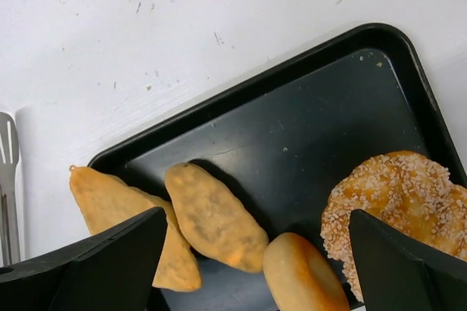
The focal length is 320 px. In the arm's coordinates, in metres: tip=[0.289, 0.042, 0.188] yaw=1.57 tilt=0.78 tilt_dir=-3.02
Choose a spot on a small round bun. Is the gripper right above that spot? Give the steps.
Small round bun: at (306, 287)
Spot straight below the gripper: (285, 176)
Offset right in the image ≈ 0.023 m
Offset up in the image ≈ -0.083 m
Image right, in the arm's axes = (cos(yaw), sin(yaw)) = (cos(1.57), sin(1.57)) = (0.001, 1.000)
Image up, in the arm's axes = (-sin(yaw), cos(yaw)) = (-1.000, 0.001)
Move = offset right × image right + offset up × image up = 0.023 × (0.001, 1.000) + (-0.083) × (-1.000, 0.001) = (0.083, 0.023) m
Target = tip + move = (0.289, 0.042) + (0.083, 0.023) = (0.372, 0.065) m
Distance to move = √(0.083² + 0.023²) = 0.086 m
Lined up (within 0.02 m)? 0.086 ≥ 0.02, so no
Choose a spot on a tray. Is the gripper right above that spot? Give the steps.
Tray: at (326, 120)
Spot straight below the gripper: (285, 176)
Offset right in the image ≈ 0.040 m
Offset up in the image ≈ 0.056 m
Image right, in the arm's axes = (cos(yaw), sin(yaw)) = (cos(1.57), sin(1.57)) = (0.001, 1.000)
Image up, in the arm's axes = (-sin(yaw), cos(yaw)) = (-1.000, 0.001)
Move = offset right × image right + offset up × image up = 0.040 × (0.001, 1.000) + 0.056 × (-1.000, 0.001) = (-0.056, 0.040) m
Target = tip + move = (0.289, 0.042) + (-0.056, 0.040) = (0.233, 0.082) m
Distance to move = √((-0.056)² + 0.040²) = 0.069 m
Lined up (within 0.02 m)? 0.069 ≥ 0.02, so no
